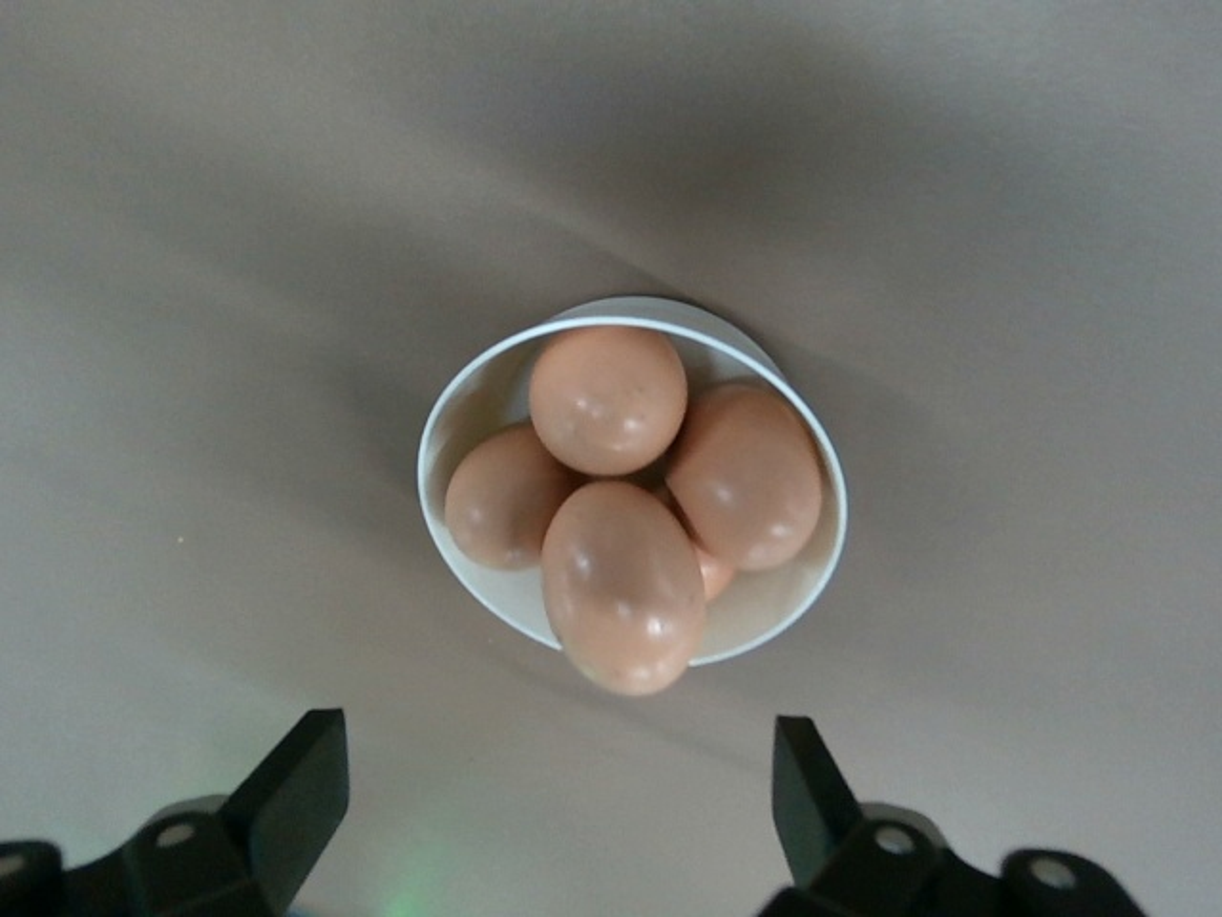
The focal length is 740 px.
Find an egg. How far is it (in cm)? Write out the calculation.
Location: (621, 572)
Edges: (612, 482), (633, 693)
Size in the image = √((633 - 612)² + (693 - 482)²) = 212 px
Real size ≈ 5.6 cm
Distance = focal length × real size / size in the image = 740 × 5.6 / 212 = 19.5 cm
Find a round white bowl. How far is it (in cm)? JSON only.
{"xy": [482, 402], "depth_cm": 21.1}
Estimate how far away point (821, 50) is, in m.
0.177
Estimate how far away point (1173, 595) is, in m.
0.246
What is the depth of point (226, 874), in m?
0.099
